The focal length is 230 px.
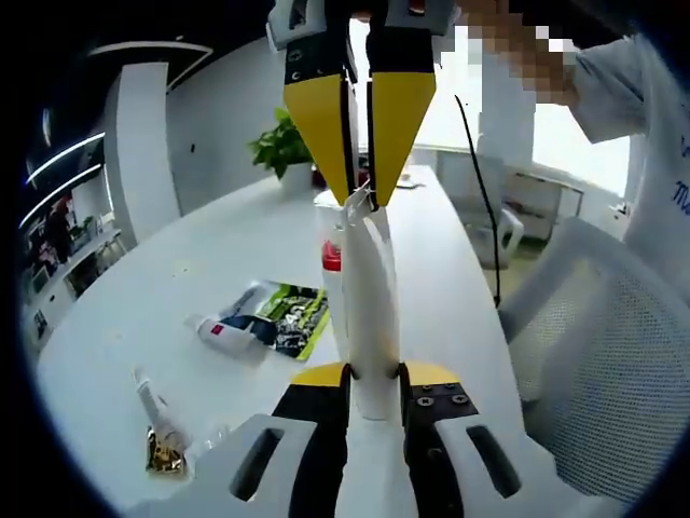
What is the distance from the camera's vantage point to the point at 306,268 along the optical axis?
1.252 ft

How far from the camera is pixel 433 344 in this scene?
0.237m

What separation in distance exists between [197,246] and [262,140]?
0.535m

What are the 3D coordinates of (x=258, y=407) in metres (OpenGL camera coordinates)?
(-0.106, -0.135, -0.170)

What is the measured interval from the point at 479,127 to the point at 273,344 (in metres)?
2.363

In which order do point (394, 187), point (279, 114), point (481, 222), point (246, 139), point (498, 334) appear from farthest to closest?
point (246, 139), point (481, 222), point (279, 114), point (498, 334), point (394, 187)

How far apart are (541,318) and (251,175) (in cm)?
277.2

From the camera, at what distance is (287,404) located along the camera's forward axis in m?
0.067

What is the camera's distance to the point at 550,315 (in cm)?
20.5

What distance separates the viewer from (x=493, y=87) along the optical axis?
145.8cm

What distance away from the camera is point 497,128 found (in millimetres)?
1673

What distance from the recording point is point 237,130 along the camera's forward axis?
192.7 centimetres

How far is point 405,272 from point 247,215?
588 millimetres

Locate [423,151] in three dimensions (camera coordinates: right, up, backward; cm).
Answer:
(52.2, 108.9, -193.5)

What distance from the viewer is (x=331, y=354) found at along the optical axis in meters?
0.231

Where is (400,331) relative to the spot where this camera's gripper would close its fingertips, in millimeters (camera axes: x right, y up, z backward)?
(40, -26, -133)

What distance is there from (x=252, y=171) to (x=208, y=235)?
6.929ft

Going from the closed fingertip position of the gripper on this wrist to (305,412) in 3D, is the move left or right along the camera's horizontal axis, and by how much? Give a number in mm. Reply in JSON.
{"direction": "left", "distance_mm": 19}

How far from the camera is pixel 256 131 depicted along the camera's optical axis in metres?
1.941

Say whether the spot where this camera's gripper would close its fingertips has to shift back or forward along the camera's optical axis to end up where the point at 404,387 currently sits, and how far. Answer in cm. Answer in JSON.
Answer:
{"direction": "back", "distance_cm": 3.7}

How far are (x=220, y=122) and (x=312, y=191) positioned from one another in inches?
89.28

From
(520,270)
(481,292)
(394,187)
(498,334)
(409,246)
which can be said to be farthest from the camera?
(520,270)

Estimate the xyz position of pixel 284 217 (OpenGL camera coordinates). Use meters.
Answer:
(-0.242, 0.141, -0.618)

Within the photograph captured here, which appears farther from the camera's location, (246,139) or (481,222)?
(246,139)

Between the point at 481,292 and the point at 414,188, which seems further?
the point at 414,188

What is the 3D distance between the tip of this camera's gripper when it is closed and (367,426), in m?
0.095
